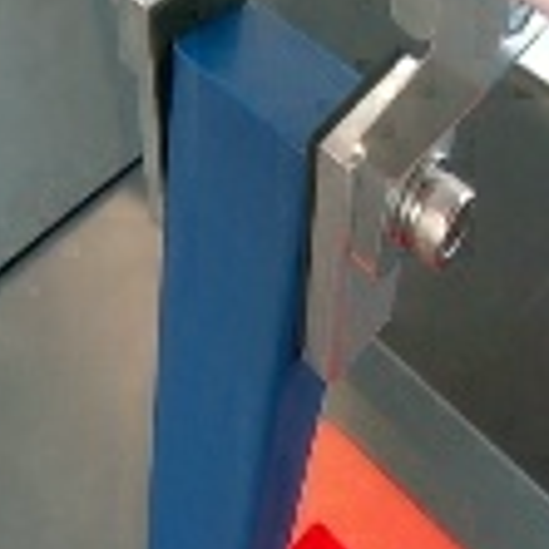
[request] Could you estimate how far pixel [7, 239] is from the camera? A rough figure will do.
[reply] Around 53 centimetres.
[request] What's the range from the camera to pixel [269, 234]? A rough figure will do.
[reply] Around 13 centimetres.
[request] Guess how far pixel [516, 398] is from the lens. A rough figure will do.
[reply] Around 44 centimetres.
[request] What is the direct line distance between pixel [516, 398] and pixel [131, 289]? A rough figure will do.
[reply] Around 25 centimetres.
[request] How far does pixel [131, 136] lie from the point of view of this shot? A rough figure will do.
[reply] Around 59 centimetres.
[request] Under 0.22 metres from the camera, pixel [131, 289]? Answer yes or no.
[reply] No.
